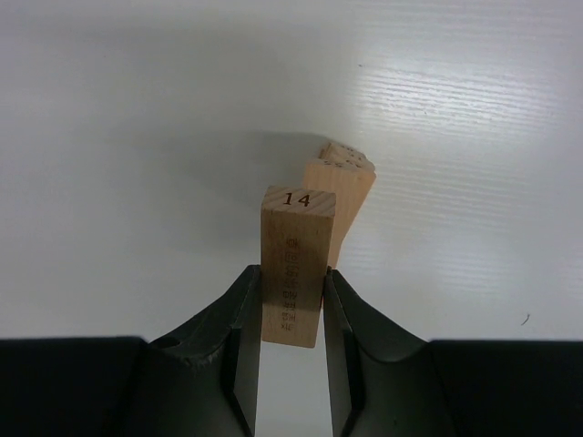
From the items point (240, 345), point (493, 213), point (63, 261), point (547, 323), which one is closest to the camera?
point (240, 345)

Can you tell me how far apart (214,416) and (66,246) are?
0.942ft

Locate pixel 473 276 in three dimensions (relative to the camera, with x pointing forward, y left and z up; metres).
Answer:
(0.267, -0.131, -0.040)

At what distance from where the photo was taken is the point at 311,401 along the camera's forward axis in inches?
12.79

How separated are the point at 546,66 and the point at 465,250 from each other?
0.128 metres

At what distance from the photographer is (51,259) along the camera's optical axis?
0.297 m

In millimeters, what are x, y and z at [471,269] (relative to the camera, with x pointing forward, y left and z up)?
(266, -129, -35)

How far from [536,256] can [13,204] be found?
40.2cm

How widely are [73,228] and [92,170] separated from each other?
0.179ft

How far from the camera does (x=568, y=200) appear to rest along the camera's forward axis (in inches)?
9.51

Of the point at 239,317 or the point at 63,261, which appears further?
the point at 63,261

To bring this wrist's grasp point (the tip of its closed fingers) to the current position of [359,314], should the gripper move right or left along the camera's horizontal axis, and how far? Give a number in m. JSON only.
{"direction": "right", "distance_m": 0.018}

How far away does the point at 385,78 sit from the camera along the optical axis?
22.6 cm

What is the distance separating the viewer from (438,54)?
8.57 inches

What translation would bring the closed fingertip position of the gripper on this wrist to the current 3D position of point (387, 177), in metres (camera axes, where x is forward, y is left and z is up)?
(0.099, -0.065, 0.053)

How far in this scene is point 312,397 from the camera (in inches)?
12.71

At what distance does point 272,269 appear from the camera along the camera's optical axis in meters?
0.133

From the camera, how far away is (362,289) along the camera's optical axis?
28.0 centimetres

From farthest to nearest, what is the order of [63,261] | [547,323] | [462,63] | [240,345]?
[63,261]
[547,323]
[462,63]
[240,345]

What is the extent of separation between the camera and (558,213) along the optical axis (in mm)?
245

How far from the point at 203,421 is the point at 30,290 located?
1.092 feet

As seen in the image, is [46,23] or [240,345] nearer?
[240,345]

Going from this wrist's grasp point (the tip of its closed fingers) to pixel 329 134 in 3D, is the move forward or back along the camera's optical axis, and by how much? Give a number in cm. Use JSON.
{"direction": "forward", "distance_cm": 9.2}

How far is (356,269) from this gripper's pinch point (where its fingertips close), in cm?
13.5

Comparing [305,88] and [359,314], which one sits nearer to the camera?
[359,314]

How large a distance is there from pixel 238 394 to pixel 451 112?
0.217 m

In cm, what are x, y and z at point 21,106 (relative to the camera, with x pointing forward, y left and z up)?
(25.3, 19.8, 8.3)
